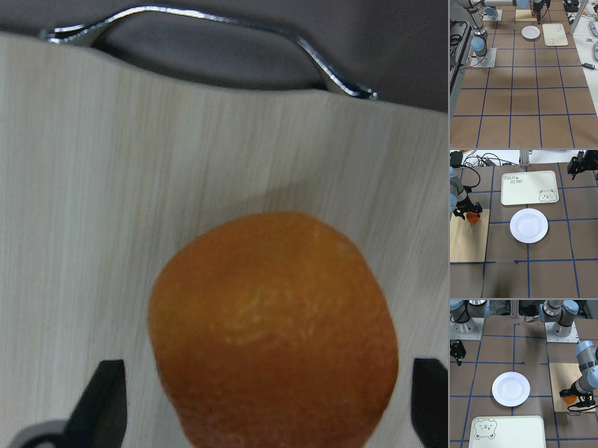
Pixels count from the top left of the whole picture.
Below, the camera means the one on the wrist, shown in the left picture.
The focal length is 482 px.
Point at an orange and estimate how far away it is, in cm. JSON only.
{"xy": [275, 330], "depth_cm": 11.5}
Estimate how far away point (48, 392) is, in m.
0.203
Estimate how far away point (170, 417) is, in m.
0.205
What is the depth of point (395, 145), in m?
0.169
